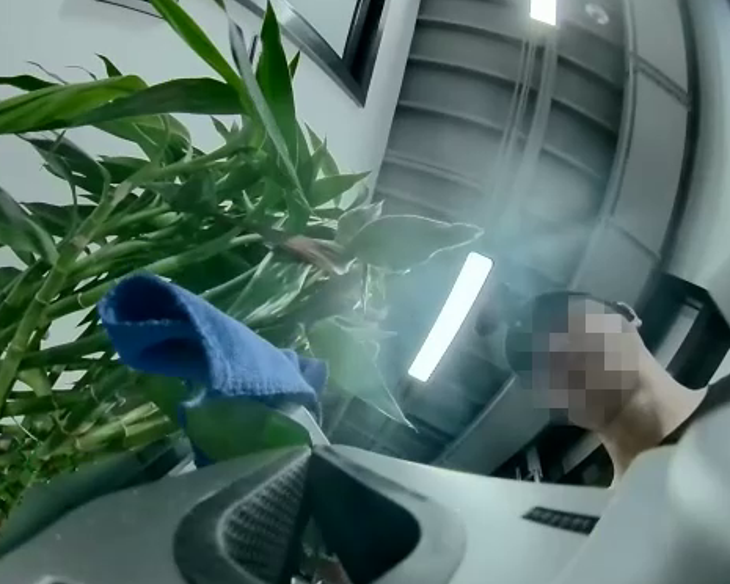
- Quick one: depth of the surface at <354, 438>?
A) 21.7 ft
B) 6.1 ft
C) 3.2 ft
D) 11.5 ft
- D)
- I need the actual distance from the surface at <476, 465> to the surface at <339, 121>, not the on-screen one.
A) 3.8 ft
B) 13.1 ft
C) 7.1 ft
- B)
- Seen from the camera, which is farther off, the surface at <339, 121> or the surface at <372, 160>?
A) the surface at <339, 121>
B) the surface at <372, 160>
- B)
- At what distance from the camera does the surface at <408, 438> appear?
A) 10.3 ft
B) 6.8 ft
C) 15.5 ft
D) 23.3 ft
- A)
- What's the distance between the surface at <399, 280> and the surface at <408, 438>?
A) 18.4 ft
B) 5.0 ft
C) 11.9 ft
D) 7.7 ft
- D)
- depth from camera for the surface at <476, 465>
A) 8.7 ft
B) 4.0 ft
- A)
